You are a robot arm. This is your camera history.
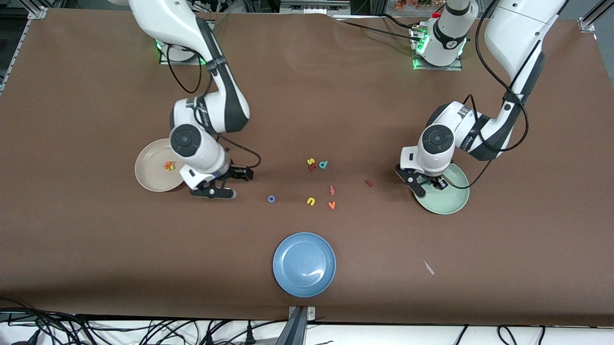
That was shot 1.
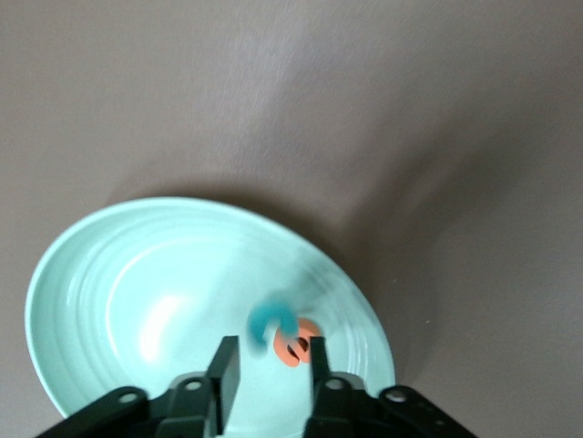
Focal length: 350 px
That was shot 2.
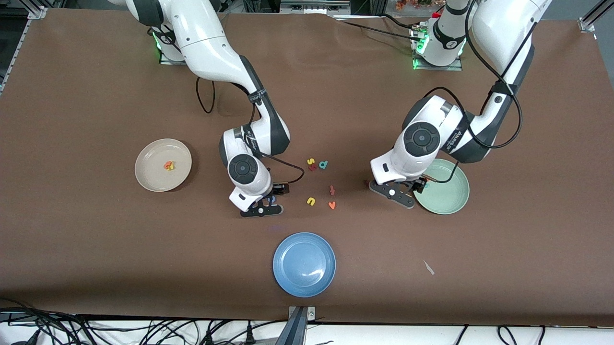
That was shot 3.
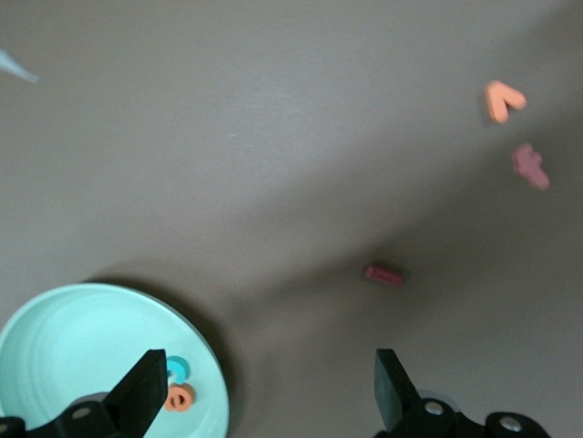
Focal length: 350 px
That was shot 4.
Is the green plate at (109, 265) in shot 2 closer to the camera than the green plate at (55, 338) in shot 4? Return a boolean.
True
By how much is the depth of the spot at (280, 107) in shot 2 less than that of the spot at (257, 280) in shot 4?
13 cm
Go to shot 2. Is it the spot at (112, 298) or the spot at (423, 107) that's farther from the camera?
The spot at (112, 298)
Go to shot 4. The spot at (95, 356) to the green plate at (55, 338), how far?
4 cm
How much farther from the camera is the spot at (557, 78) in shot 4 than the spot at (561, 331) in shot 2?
7 cm
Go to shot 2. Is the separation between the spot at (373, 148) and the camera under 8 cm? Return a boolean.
False
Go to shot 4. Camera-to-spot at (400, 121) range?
25 cm
